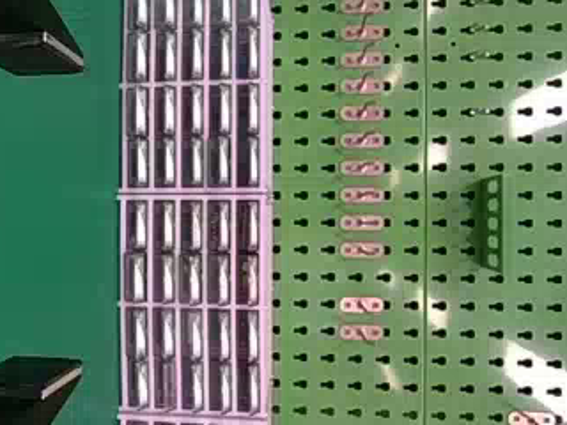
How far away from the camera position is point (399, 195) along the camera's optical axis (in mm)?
703

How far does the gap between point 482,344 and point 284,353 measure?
14.04 inches

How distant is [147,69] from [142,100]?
47 mm

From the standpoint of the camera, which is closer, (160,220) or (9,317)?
(9,317)

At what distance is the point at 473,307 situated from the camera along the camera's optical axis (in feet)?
2.296

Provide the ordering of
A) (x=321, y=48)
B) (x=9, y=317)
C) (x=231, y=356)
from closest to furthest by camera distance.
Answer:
1. (x=9, y=317)
2. (x=231, y=356)
3. (x=321, y=48)

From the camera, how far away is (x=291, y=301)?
70.9cm

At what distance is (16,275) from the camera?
1.191 feet

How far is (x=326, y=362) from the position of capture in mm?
705

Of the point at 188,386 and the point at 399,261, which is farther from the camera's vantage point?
the point at 399,261

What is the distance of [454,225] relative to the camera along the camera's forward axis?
697mm

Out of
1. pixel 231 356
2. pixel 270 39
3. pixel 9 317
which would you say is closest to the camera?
pixel 9 317

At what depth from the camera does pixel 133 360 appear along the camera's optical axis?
0.567 meters

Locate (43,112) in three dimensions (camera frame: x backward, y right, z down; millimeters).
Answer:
(-403, -260, -109)

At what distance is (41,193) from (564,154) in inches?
32.11

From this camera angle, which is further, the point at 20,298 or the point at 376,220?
the point at 376,220

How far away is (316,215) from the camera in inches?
27.92

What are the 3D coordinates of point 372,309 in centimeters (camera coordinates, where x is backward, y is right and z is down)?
(-69.7, 16.1, 17.5)

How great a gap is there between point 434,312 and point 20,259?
64.1 centimetres

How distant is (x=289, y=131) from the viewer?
71.5 centimetres

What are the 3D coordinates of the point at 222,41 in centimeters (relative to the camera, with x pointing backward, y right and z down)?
(-56.1, -9.0, -25.2)

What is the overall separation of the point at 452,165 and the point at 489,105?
0.415ft

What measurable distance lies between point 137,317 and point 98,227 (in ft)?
0.491
